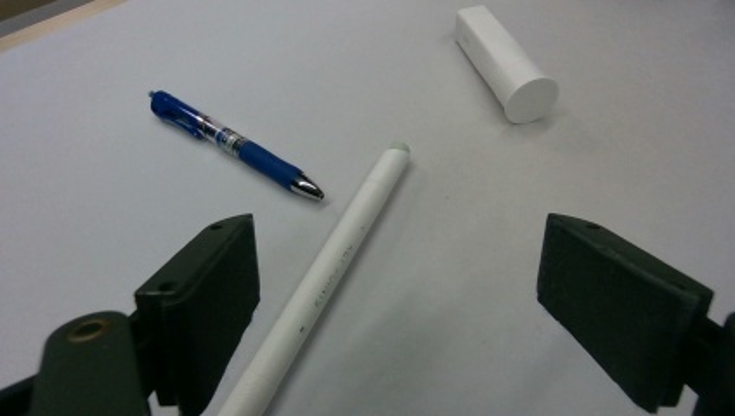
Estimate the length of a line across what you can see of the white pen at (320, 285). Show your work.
True size ≈ 1.2 cm
Edges: (306, 276), (332, 292)
Apparent size = √((332 - 306)² + (292 - 276)²) = 31 px
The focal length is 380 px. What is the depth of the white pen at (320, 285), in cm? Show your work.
Depth = focal length · true size / apparent size = 380 · 1.2 / 31 = 14.7 cm
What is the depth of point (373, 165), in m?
0.193
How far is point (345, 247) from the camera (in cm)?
15.7
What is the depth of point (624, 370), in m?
0.073
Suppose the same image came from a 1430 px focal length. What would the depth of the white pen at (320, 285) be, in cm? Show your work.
Depth = focal length · true size / apparent size = 1430 · 1.2 / 31 = 55.4 cm
